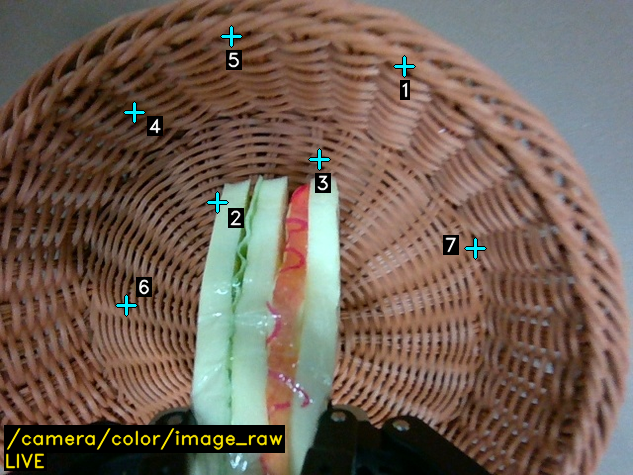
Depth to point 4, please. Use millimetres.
Roughly 165 mm.
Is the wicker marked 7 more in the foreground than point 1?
Nope.
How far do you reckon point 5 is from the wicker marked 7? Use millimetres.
Roughly 139 mm.
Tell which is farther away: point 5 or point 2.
Point 2.
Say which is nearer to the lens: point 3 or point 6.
Point 3.
